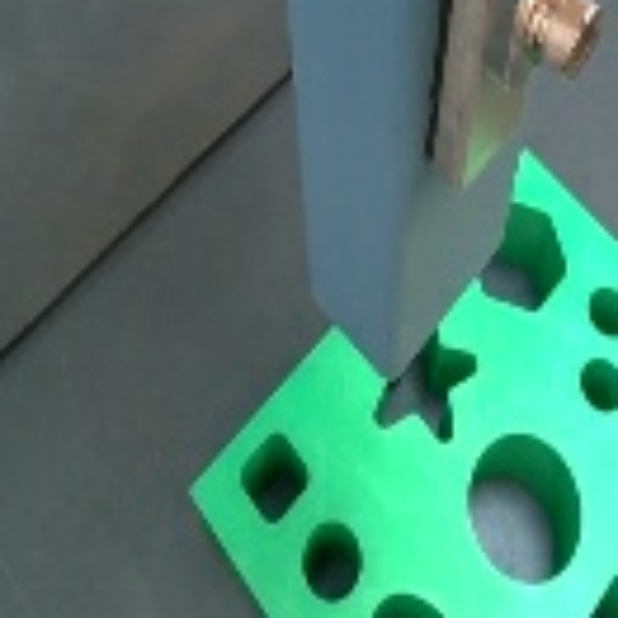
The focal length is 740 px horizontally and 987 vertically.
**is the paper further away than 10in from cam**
Not in the image.

**how far away is the star cutout from the camera in this shot**
16.5in.

**Estimate the distance between the camera and the surface at <511, 587>.**
13.2in.

**What's the camera's distance to the green board at <271, 488>?**
15.7in.

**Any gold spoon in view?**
Nope.

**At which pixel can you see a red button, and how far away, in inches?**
Not visible.

